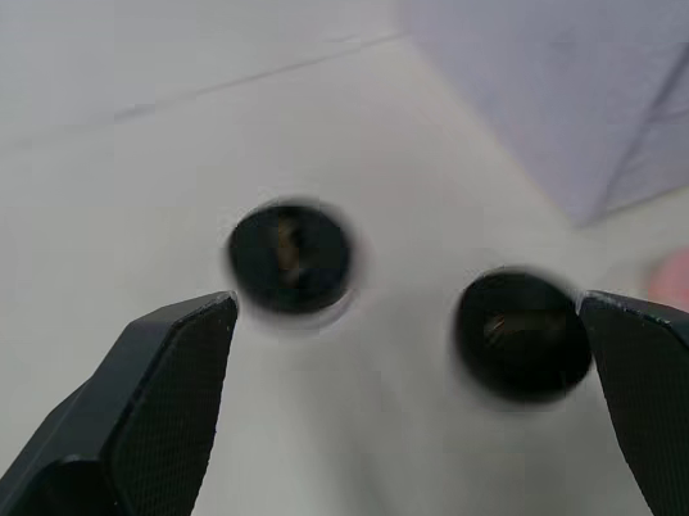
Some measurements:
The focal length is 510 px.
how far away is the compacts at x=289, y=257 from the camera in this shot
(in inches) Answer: 8.0 inches.
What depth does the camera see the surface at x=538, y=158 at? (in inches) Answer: 9.7 inches.
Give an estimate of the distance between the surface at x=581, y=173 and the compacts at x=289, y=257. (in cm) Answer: 13.4 centimeters.
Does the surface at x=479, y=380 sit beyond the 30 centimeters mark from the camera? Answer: No.
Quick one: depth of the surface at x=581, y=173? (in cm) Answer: 22.0 centimeters.
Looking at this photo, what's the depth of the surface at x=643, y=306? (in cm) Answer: 8.4 centimeters.
